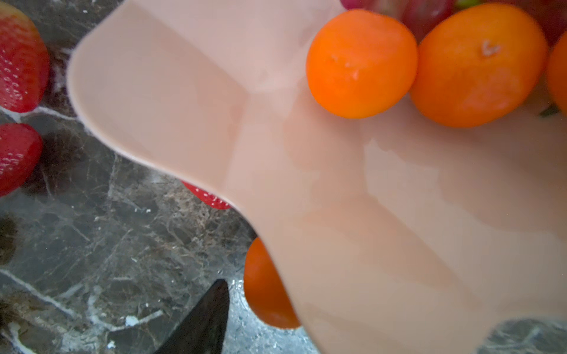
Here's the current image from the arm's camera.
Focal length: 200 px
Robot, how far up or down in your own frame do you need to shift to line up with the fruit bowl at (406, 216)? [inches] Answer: 1.6 inches up
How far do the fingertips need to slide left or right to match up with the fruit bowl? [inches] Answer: 1.9 inches right
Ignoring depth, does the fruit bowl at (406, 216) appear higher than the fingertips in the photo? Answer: yes
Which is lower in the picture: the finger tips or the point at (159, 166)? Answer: the finger tips
